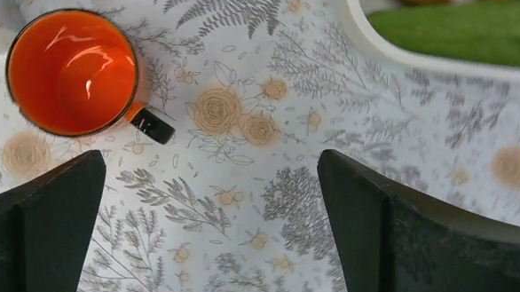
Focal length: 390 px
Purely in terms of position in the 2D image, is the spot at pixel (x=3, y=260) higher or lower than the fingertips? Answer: lower
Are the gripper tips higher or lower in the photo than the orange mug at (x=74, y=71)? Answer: lower
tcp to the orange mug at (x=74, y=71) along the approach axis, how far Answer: 15.3cm
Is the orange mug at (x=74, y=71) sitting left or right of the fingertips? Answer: left
